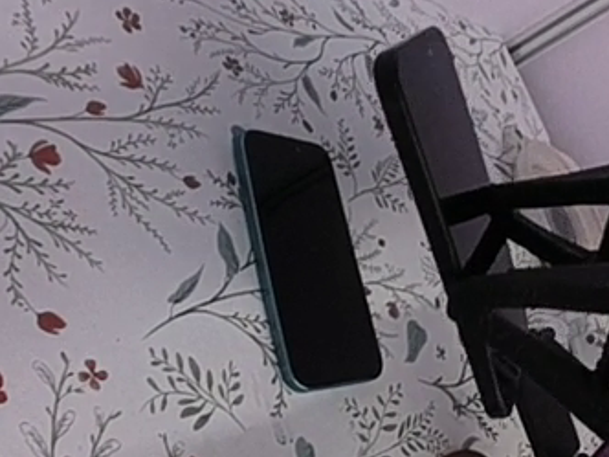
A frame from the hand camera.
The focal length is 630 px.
How long is it, the phone? Reply in plain English.
I'd say 146 millimeters.

